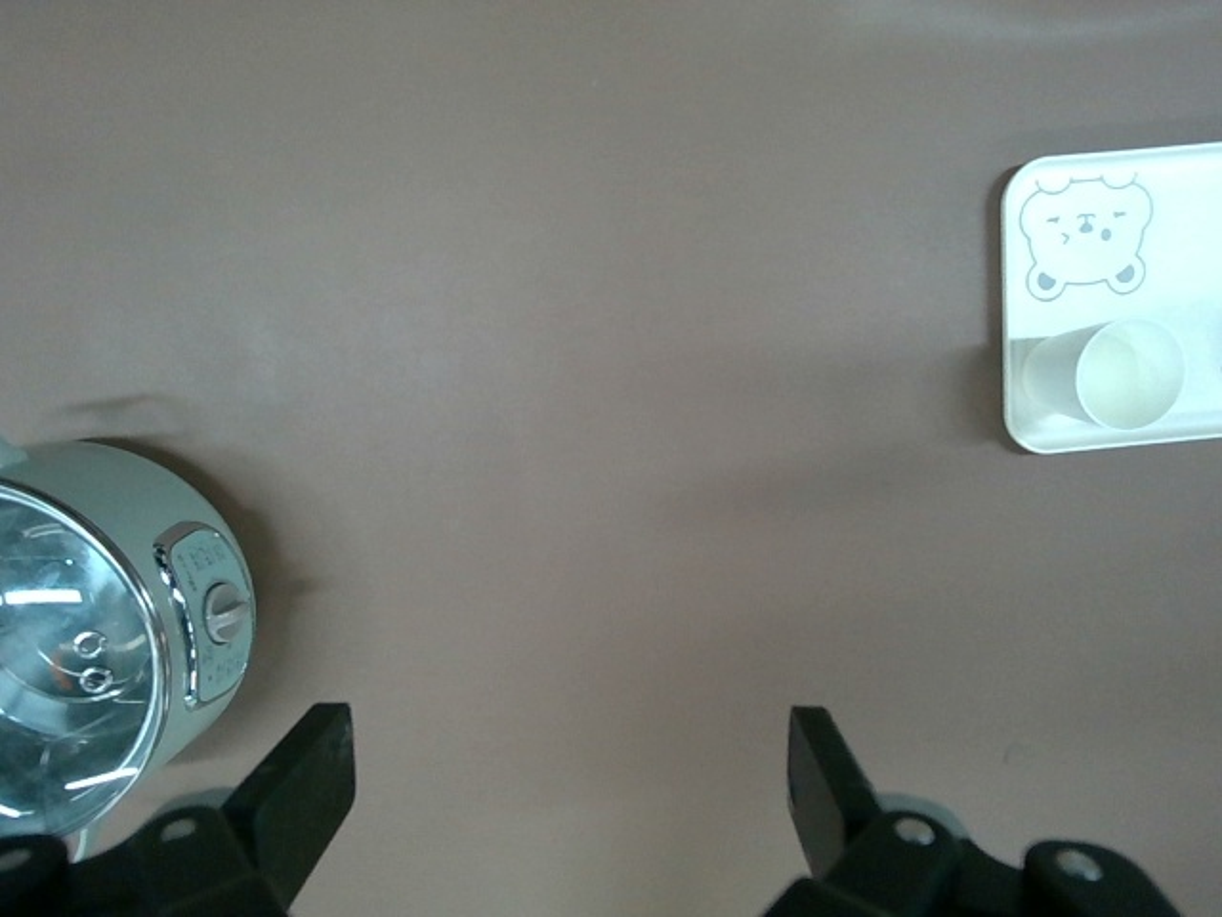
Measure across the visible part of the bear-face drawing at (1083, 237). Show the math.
Actual size ≈ 8.7 cm
Endpoints: (1029, 243), (1142, 232)
Size in the image = √((1142 − 1029)² + (243 − 232)²) = 114 px
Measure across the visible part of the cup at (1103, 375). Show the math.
Actual size ≈ 6.8 cm
Endpoints: (1103, 323), (1103, 426)
Size in the image = 426 − 323 = 103 px
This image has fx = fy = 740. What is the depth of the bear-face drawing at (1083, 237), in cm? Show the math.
Depth = focal length × actual size / size in the image = 740 × 8.7 / 114 = 56.5 cm
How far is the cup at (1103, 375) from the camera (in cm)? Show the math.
Depth = focal length × actual size / size in the image = 740 × 6.8 / 103 = 48.9 cm
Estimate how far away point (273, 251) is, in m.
0.542
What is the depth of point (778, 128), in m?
0.543
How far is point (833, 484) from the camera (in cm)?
58.0
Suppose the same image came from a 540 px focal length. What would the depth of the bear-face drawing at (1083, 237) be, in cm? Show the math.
Depth = focal length × actual size / size in the image = 540 × 8.7 / 114 = 41.2 cm
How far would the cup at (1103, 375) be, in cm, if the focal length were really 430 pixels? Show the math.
Depth = focal length × actual size / size in the image = 430 × 6.8 / 103 = 28.4 cm
